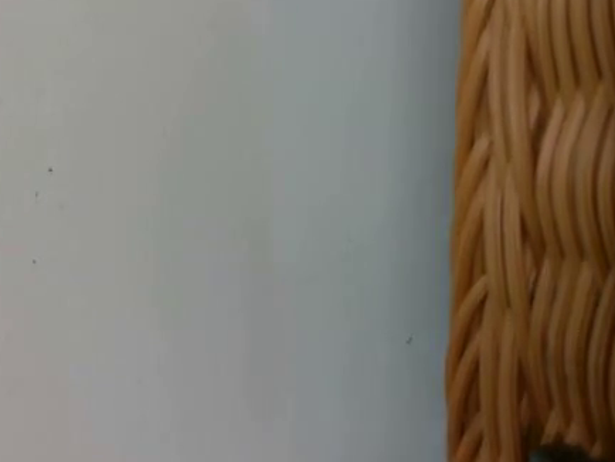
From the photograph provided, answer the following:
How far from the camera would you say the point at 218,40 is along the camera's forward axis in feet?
0.780

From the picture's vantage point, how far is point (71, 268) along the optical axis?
212mm

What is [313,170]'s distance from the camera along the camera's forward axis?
25.7 centimetres

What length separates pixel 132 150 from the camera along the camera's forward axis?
8.72 inches

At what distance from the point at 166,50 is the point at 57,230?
0.182 ft

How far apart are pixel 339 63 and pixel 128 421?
4.77 inches

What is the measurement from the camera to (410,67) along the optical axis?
0.280 m

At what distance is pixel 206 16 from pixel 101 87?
0.037 meters

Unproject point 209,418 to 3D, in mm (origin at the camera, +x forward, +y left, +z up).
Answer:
(235, 27, -51)

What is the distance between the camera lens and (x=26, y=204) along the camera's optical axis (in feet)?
0.673

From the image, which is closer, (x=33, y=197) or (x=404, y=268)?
(x=33, y=197)

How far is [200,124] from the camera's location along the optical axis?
234 millimetres

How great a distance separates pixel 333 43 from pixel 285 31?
0.018m

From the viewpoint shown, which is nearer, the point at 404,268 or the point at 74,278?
the point at 74,278

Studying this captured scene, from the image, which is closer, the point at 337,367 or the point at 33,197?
the point at 33,197

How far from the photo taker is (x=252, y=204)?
9.58 inches

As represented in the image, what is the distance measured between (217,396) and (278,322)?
2.8cm

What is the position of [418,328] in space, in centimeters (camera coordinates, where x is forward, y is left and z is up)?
(28.3, -3.6, -3.2)

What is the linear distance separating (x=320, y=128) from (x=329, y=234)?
3.2 centimetres

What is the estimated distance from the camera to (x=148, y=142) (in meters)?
0.224

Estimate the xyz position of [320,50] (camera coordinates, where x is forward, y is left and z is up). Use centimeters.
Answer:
(25.9, -0.4, 5.3)
